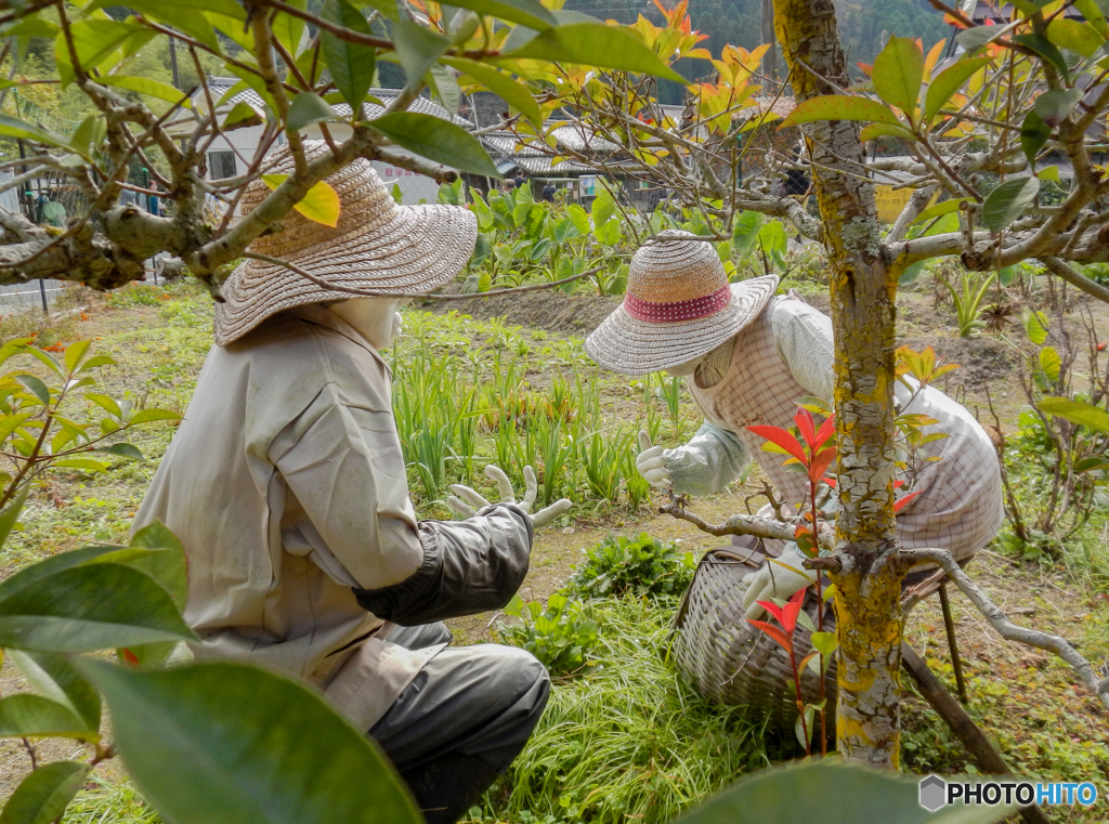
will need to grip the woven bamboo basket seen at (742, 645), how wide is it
Probably around 1.1 ft.

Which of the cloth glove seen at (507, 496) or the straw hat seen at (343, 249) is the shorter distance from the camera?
The nearer one is the straw hat.

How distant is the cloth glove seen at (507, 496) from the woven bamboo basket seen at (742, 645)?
Somewhere around 1.6 ft.

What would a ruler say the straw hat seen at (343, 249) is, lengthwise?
Best guess, 1.2 ft.

